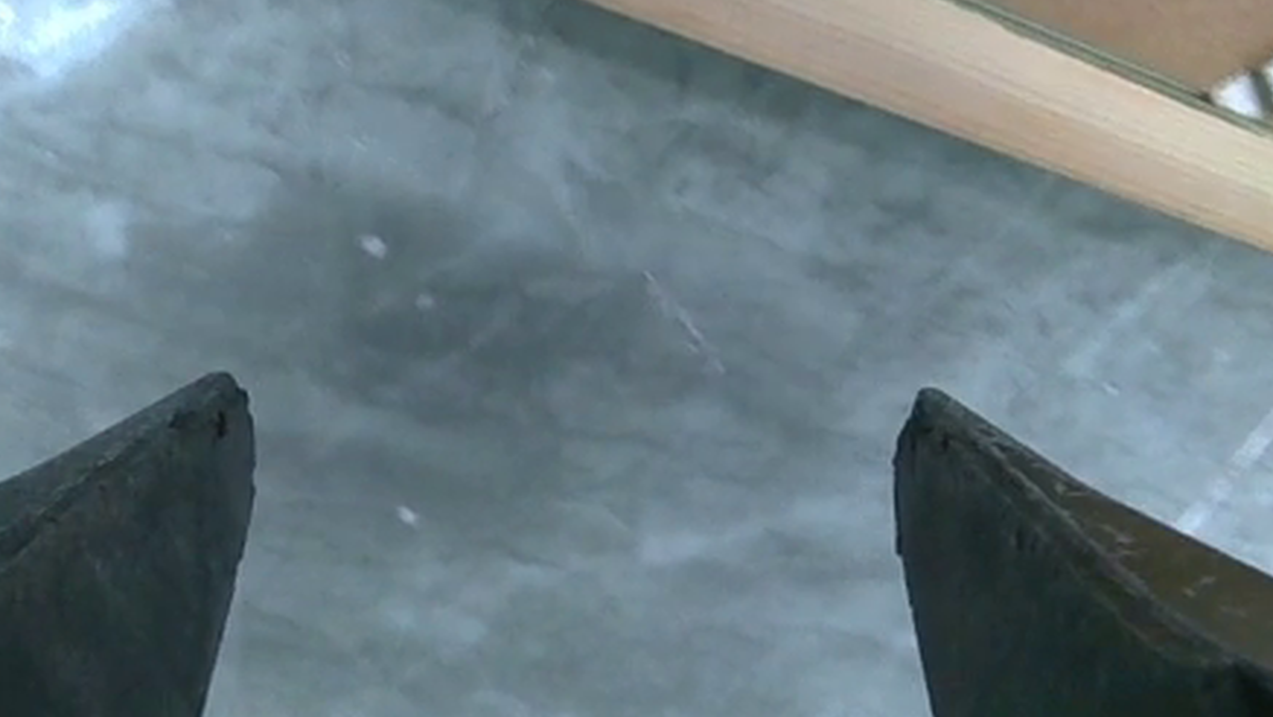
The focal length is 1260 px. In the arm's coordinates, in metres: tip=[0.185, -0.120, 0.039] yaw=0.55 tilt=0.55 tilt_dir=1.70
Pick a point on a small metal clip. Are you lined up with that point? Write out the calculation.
Small metal clip: at (1268, 88)
Spot straight below the gripper: (528, 294)
Error right in the image ≈ 0.102 m
Error up in the image ≈ 0.029 m
Image right, in the arm's axes = (cos(yaw), sin(yaw)) = (cos(0.55), sin(0.55)) = (0.853, 0.523)
Image up, in the arm's axes = (-sin(yaw), cos(yaw)) = (-0.523, 0.853)
Move = error right × image right + error up × image up = 0.102 × (0.853, 0.523) + 0.029 × (-0.523, 0.853) = (0.072, 0.078) m
Target = tip + move = (0.185, -0.120) + (0.072, 0.078) = (0.257, -0.042) m
Length of the move = √(0.072² + 0.078²) = 0.106 m
Lined up (within 0.02 m)? 0.106 ≥ 0.02, so no
